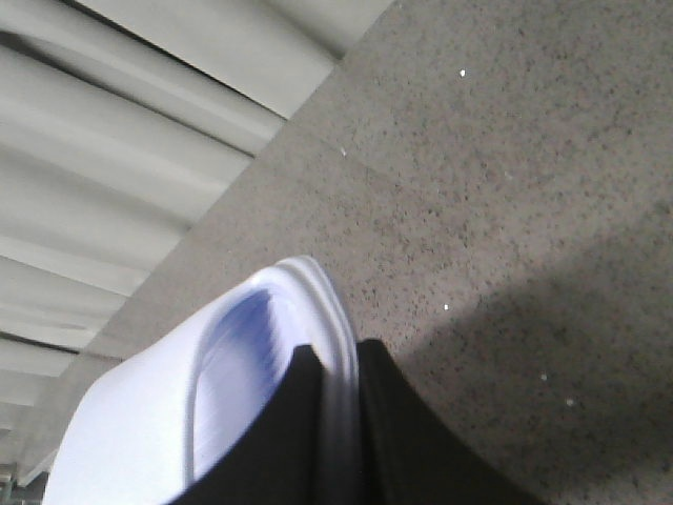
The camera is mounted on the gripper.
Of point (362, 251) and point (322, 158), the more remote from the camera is point (322, 158).
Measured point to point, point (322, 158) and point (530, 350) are 31.3 cm apart.
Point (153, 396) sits 16.5 cm from the camera.
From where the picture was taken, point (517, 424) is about 25.7 cm away.
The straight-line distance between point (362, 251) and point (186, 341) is 25.5 cm.
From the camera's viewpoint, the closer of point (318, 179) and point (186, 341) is point (186, 341).
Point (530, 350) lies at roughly 26.6 cm from the camera.
